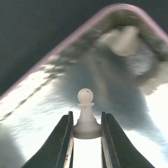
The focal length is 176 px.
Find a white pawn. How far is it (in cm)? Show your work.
Location: (86, 115)
Opposite edges: (87, 88), (87, 139)
Size in pixels = 139 − 88 = 51 px
Real size ≈ 2.6 cm
Distance from the camera = focal length × real size ÷ size in pixels = 176 × 2.6 ÷ 51 = 9.0 cm
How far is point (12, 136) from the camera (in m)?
0.148
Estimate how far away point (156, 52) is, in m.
0.124
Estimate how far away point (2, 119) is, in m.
0.148
